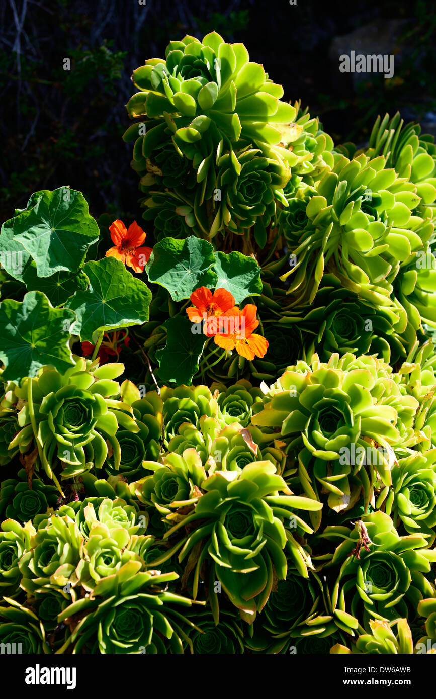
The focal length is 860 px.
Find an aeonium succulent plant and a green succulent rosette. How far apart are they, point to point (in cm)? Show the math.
Aeonium succulent plant: pixel (241, 535), depth ≈ 73.6 cm
Green succulent rosette: pixel (339, 426), depth ≈ 77.0 cm
Gap in the image plane ≈ 12.8 cm
Depth gap = 77.0 - 73.6 = 3.4 cm
Straight-line distance = √(gap in the image plane² + depth gap²) = √(12.8² + 3.4²) = 13.2 cm
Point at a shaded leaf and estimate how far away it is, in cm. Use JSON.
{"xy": [57, 231], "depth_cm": 82.6}
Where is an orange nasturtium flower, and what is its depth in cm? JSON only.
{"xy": [243, 333], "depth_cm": 84.7}
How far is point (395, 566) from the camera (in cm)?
78.0
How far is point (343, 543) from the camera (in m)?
0.778
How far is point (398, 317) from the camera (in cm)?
90.3
